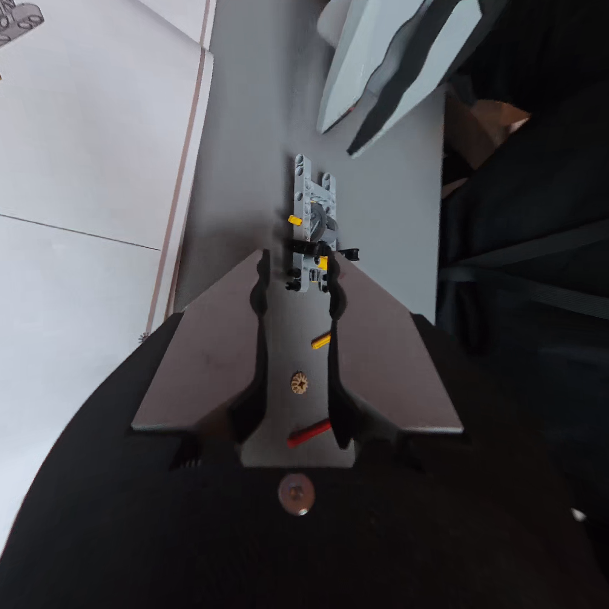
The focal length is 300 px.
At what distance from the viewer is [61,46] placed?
4.49 inches

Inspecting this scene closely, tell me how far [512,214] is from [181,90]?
313 mm

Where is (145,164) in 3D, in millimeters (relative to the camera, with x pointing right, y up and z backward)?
(-73, 65, -133)

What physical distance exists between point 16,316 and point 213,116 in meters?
0.14

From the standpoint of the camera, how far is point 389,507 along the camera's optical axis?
2.02 inches

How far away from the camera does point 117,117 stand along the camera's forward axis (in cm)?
12.6

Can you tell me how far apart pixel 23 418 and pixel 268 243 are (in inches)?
5.39

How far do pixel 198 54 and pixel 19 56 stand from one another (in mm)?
75

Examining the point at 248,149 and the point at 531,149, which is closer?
the point at 248,149

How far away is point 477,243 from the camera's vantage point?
0.33 metres

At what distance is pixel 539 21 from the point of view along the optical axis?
0.995ft

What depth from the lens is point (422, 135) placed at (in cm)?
32.4

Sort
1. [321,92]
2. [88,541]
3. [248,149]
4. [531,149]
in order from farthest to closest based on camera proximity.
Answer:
[531,149]
[321,92]
[248,149]
[88,541]

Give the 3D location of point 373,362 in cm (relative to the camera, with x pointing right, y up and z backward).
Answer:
(1.8, -1.4, -8.0)

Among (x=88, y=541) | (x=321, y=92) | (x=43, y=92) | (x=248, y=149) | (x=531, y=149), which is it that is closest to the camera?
(x=88, y=541)

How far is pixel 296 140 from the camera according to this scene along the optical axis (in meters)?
0.21

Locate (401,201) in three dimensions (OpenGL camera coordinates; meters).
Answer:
(0.095, 0.102, -0.290)

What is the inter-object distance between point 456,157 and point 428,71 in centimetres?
31.5

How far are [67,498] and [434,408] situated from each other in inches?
2.83

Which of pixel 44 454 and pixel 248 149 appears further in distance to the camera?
pixel 248 149

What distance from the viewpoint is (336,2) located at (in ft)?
0.52

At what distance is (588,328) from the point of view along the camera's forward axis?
10.00 inches

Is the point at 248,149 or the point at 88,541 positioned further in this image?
the point at 248,149
